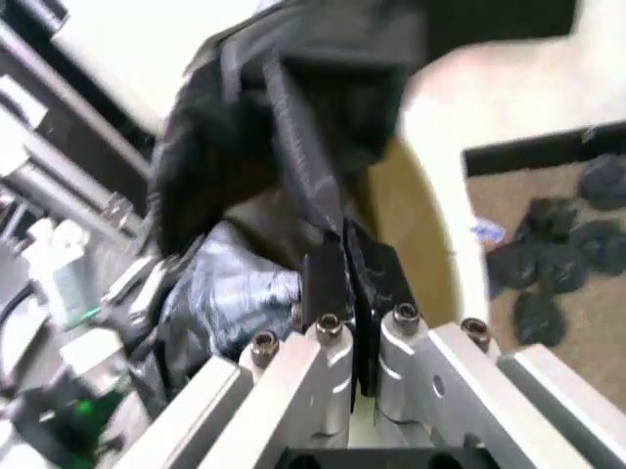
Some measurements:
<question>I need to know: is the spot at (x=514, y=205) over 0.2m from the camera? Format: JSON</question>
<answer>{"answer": true}</answer>
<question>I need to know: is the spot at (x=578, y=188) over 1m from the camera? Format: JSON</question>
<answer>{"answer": false}</answer>
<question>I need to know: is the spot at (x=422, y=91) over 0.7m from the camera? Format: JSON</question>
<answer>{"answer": false}</answer>
